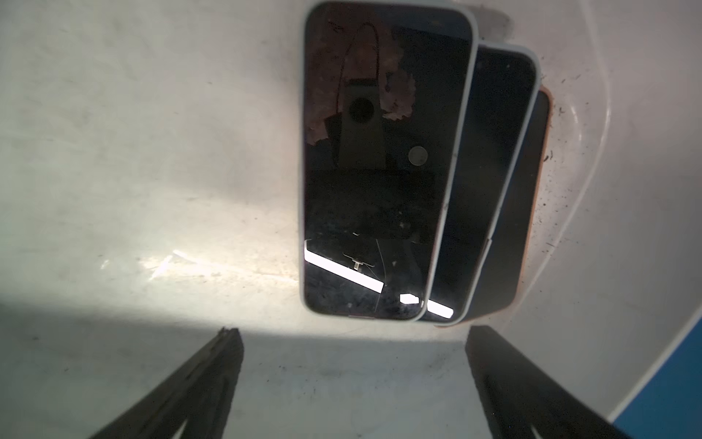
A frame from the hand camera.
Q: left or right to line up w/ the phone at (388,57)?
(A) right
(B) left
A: (A) right
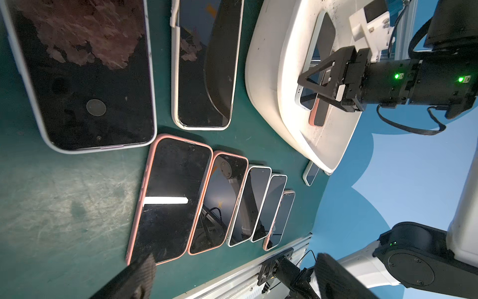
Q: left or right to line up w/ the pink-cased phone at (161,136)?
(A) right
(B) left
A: (B) left
